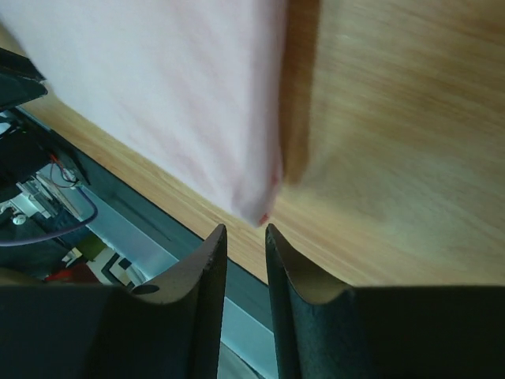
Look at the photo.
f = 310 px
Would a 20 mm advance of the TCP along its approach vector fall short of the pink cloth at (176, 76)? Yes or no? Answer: Yes
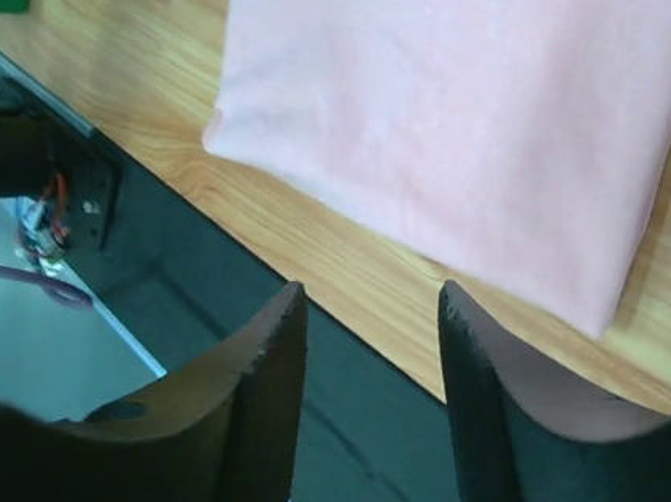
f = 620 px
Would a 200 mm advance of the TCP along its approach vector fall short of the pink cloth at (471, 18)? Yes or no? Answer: No
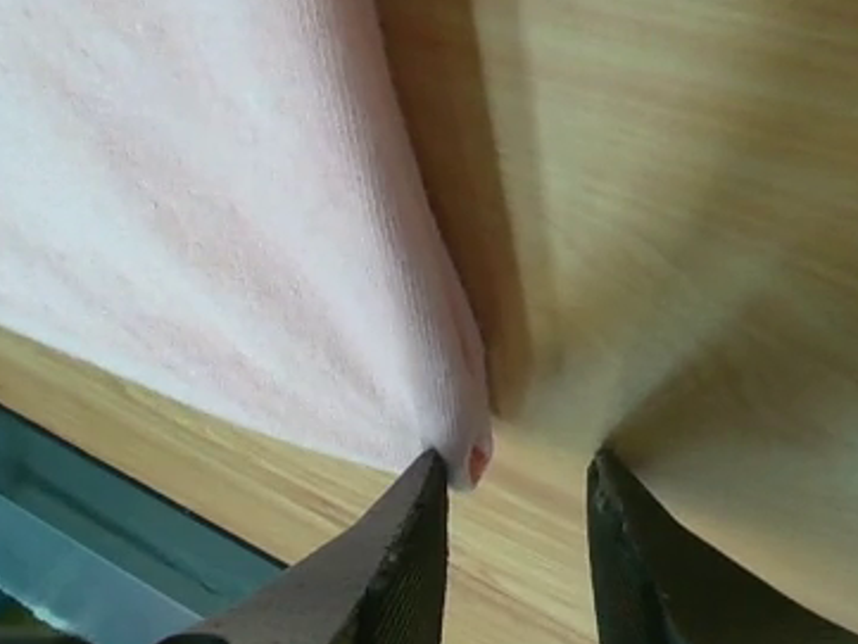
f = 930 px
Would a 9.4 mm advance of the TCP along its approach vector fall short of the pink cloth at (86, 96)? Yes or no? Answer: Yes
